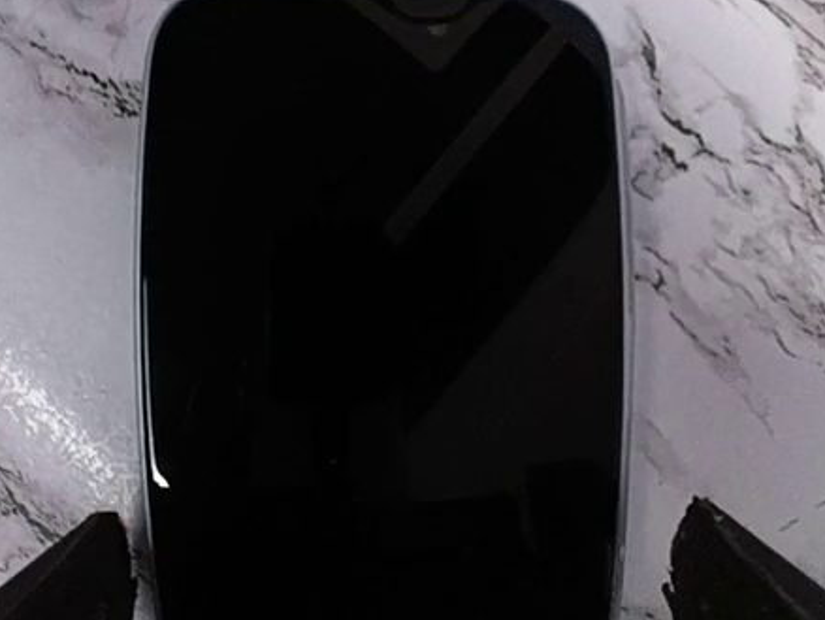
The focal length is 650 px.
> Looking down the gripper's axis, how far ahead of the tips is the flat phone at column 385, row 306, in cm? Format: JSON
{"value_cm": 1.4}
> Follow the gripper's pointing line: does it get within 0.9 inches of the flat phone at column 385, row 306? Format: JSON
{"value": false}
